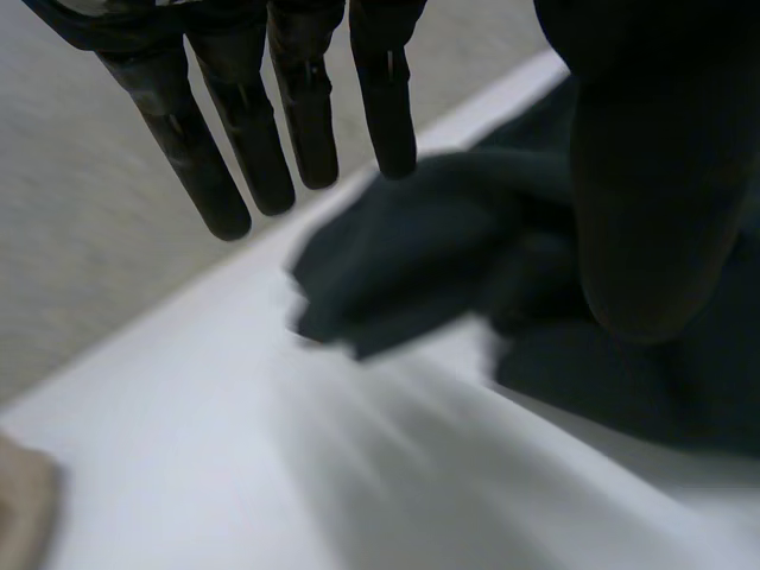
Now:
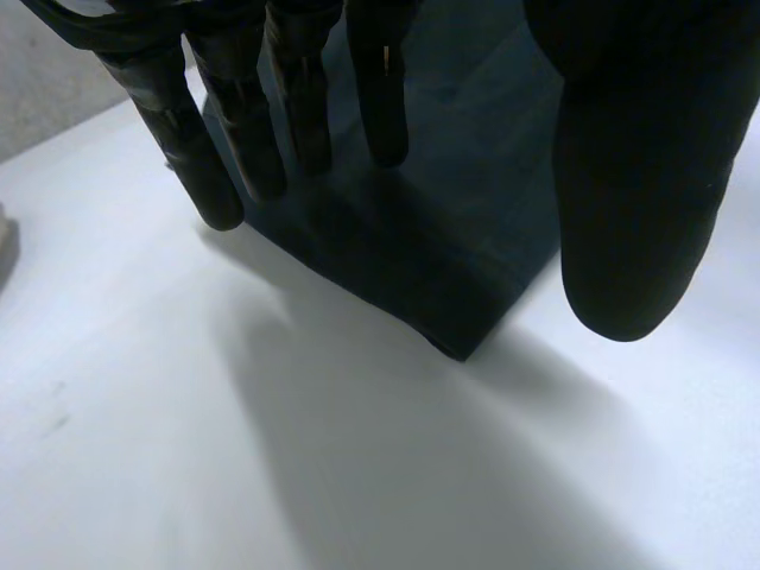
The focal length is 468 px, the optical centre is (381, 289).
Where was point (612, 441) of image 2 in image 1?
out of view
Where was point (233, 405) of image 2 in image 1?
out of view
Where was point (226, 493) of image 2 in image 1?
out of view
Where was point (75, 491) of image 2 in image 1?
out of view
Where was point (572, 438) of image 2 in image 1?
out of view
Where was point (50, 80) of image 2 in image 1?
[108, 289]
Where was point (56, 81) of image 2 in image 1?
[113, 289]
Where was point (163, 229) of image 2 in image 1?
[216, 502]
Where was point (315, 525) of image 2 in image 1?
out of view
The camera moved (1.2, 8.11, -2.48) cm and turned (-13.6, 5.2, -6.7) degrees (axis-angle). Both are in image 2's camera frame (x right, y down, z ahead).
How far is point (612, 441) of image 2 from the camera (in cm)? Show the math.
In image 1: out of view, so can't triangulate
Depth: about 14.1 cm
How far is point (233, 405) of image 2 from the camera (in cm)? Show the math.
In image 1: out of view, so can't triangulate
Depth: about 17.9 cm
